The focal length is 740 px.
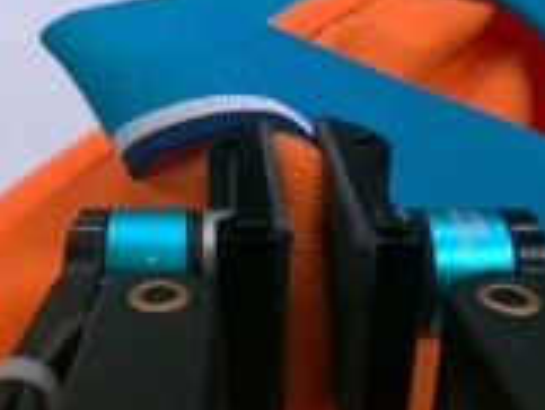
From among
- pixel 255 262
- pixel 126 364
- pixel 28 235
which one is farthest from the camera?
pixel 28 235

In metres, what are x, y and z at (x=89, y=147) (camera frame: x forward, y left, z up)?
(0.245, 0.062, 0.020)

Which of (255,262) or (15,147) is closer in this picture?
(255,262)

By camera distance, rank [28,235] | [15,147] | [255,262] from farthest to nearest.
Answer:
1. [15,147]
2. [28,235]
3. [255,262]

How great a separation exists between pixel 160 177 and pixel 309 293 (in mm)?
43

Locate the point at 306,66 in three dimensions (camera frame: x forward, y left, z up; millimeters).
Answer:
(142, -6, 27)

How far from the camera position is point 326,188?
102 mm

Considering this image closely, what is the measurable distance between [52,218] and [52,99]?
0.214ft

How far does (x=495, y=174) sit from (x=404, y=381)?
71mm

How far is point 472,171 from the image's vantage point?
0.147 metres

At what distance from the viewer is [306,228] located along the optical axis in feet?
0.327

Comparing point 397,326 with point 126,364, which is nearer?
point 126,364

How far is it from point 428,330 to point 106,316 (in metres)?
0.039

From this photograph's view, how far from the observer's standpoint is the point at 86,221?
92 mm

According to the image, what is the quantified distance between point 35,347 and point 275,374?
1.12 inches

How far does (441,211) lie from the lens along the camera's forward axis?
0.301 ft

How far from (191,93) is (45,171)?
125 millimetres

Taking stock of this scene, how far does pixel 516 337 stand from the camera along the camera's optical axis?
0.229 ft

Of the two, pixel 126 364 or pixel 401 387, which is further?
pixel 401 387

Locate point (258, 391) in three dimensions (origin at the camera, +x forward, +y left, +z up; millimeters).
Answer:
(88, 2, -22)

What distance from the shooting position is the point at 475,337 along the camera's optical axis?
0.070 meters

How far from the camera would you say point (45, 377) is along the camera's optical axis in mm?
70

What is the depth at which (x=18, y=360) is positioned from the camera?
71 millimetres
